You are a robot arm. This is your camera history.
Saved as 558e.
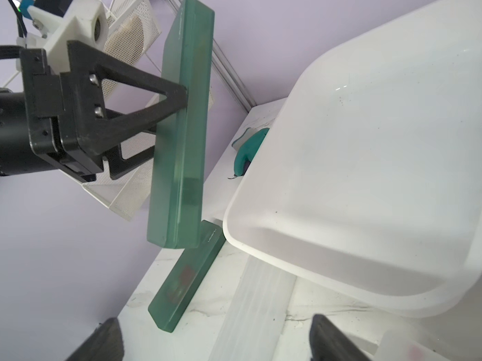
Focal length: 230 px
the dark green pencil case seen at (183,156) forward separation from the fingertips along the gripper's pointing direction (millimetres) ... 108
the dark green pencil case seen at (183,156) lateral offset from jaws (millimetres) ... left: 24
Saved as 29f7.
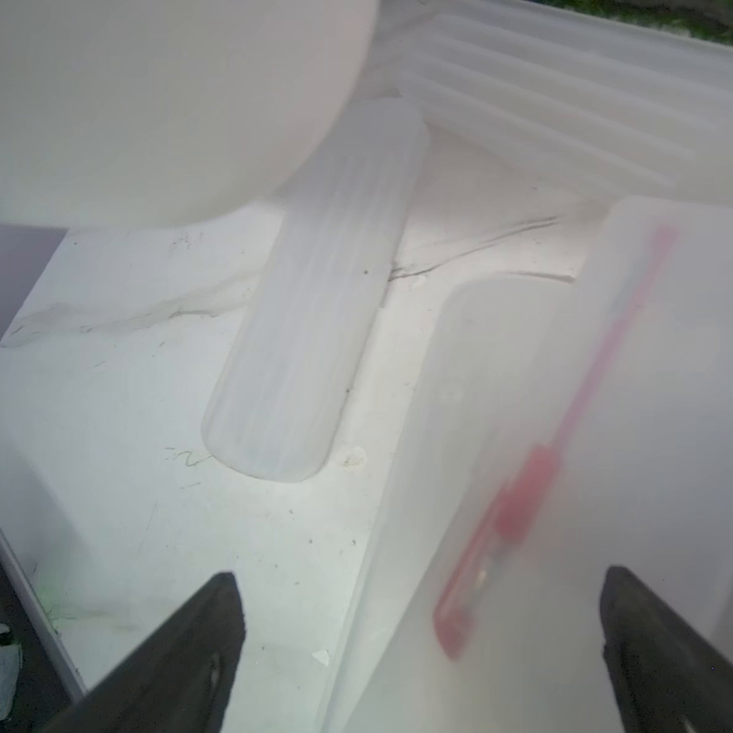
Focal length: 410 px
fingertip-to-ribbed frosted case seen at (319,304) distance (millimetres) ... 176
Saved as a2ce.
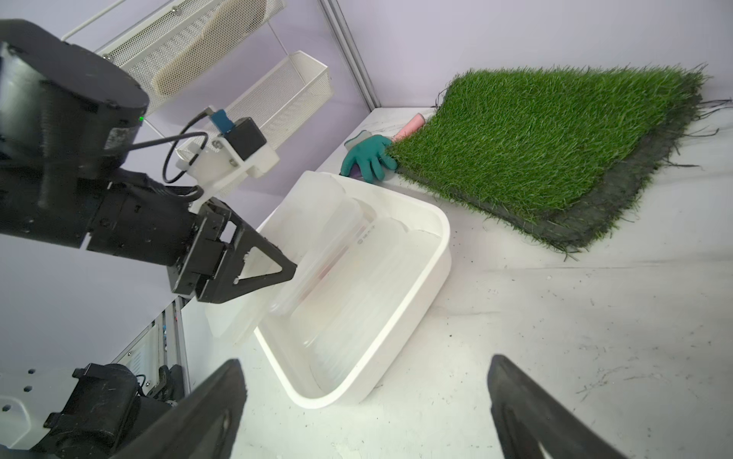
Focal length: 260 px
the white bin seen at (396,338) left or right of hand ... right
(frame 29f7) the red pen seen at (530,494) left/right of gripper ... right
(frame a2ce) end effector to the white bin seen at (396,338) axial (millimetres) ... 126
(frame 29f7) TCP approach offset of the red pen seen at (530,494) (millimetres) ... 37
